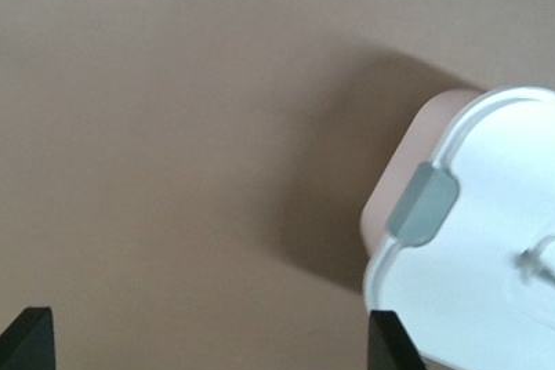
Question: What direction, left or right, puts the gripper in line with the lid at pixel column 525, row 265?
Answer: right

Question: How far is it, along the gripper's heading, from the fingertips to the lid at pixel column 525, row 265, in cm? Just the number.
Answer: 26.2

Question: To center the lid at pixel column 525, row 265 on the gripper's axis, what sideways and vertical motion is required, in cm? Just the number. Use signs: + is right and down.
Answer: (23.6, 6.2)

